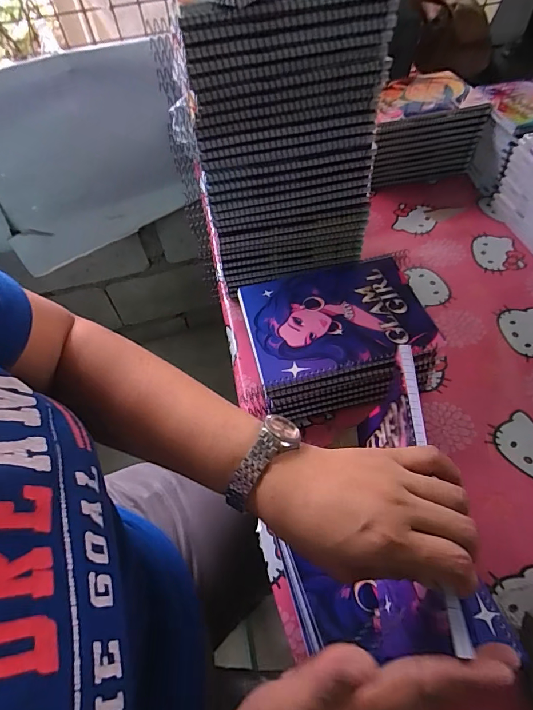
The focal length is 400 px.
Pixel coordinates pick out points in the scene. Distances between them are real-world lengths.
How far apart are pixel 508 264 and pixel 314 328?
0.36 metres

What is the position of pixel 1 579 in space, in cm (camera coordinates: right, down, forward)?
(-11.9, 10.1, 17.7)

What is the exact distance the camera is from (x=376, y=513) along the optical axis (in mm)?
214

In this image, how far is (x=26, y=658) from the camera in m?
0.17

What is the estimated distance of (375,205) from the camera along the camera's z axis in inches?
27.25

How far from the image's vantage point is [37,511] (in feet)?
0.66

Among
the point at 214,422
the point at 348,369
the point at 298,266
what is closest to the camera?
the point at 214,422

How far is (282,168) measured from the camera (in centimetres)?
45.0

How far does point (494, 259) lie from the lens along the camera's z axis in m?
0.60

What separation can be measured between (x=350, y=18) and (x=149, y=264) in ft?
3.14

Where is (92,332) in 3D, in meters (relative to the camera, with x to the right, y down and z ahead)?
(-0.143, -0.018, 0.324)

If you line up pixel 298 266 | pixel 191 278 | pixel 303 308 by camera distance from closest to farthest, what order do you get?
1. pixel 303 308
2. pixel 298 266
3. pixel 191 278

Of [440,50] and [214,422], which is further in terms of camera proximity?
[440,50]

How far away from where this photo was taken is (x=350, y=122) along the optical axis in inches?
16.87

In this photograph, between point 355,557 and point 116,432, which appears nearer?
point 355,557

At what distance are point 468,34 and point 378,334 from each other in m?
0.79

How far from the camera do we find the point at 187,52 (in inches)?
13.77

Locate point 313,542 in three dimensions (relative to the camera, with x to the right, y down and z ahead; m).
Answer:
(0.027, 0.107, 0.226)

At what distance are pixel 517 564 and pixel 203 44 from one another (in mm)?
551

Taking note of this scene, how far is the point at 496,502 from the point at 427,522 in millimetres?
242

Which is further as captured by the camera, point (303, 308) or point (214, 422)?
point (303, 308)

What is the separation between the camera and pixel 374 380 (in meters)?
0.44

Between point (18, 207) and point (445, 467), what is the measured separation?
1.11 m
